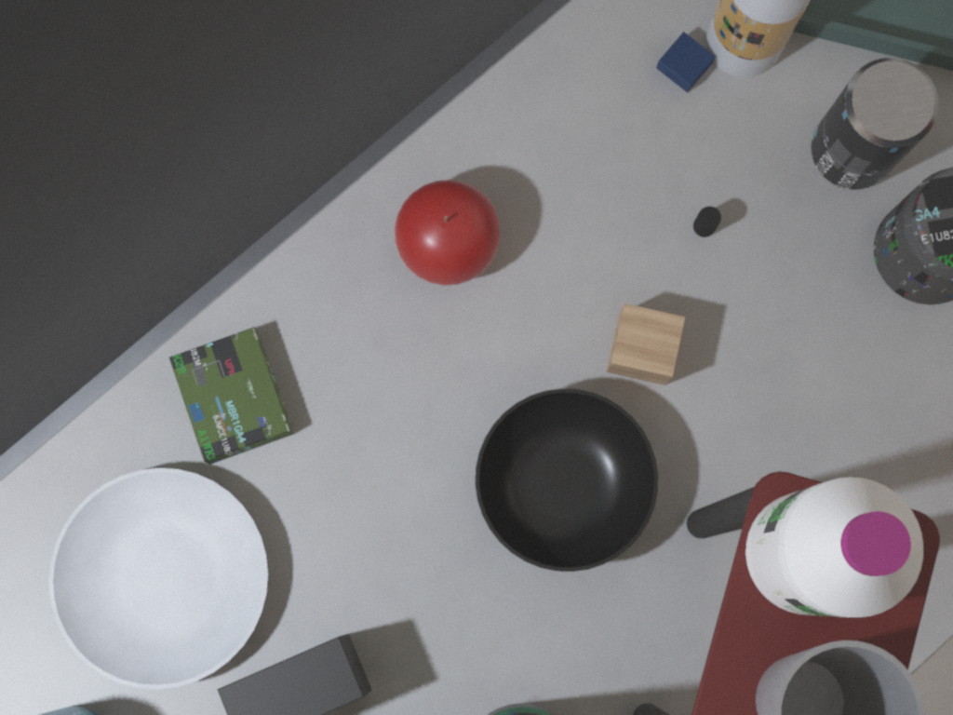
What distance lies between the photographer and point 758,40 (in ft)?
3.723

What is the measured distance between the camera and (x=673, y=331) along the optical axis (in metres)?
1.138

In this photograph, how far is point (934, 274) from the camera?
43.20 inches

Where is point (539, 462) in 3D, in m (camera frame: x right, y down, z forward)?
(0.047, 0.079, 1.165)

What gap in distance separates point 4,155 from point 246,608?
1.263 ft

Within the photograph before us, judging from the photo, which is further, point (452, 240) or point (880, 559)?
point (452, 240)

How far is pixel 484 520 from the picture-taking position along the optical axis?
116.2cm

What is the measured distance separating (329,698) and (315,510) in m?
0.158

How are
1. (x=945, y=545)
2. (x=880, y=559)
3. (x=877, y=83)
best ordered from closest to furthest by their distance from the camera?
(x=880, y=559), (x=877, y=83), (x=945, y=545)

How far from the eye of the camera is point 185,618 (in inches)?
45.18

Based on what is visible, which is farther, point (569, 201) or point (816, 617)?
point (569, 201)

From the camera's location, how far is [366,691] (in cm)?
109.5

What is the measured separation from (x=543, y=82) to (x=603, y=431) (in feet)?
0.922

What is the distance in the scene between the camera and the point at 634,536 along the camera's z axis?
1.116 meters

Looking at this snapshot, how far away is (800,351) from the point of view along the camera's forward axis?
3.877 feet

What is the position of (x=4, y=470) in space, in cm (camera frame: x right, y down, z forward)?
(-54.1, 13.0, 177.0)

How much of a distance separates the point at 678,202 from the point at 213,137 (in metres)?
0.477
